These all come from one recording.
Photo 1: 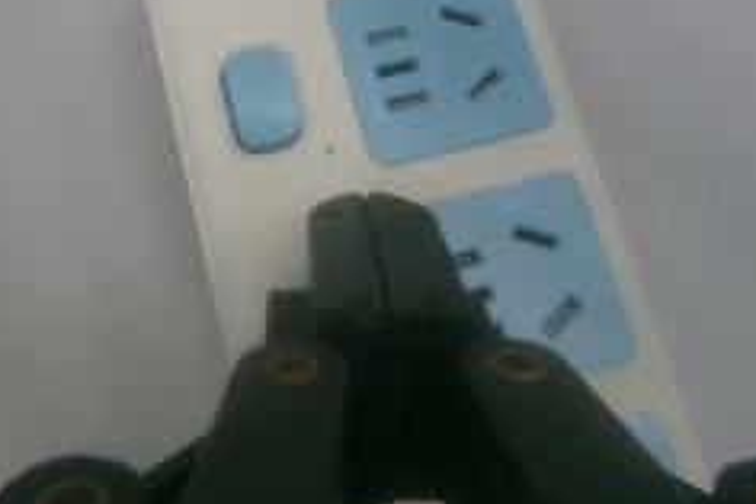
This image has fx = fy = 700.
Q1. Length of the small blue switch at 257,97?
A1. 0.7in

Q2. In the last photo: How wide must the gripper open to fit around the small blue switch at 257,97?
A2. 0.5in

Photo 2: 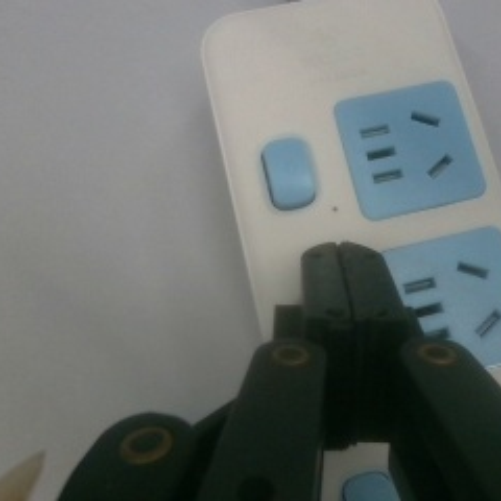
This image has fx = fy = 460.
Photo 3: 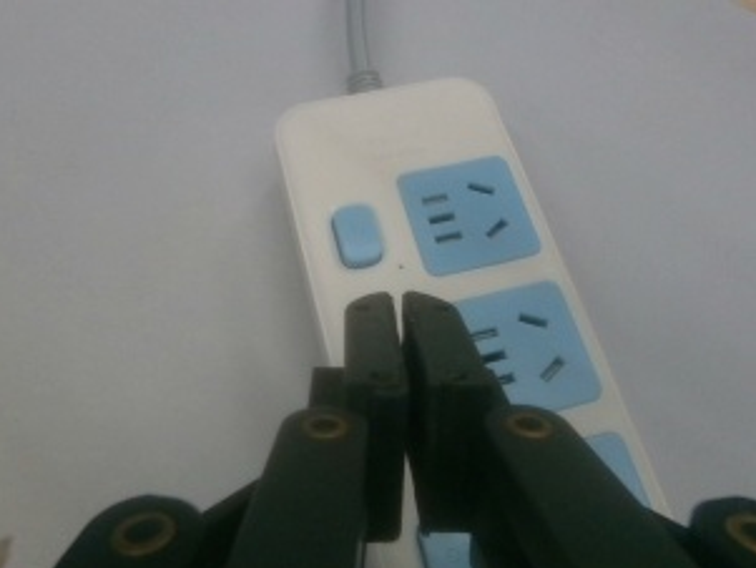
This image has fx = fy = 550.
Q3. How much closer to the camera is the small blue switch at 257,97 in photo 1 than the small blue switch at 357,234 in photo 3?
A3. 1.2in

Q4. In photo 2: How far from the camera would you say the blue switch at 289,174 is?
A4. 4.5in

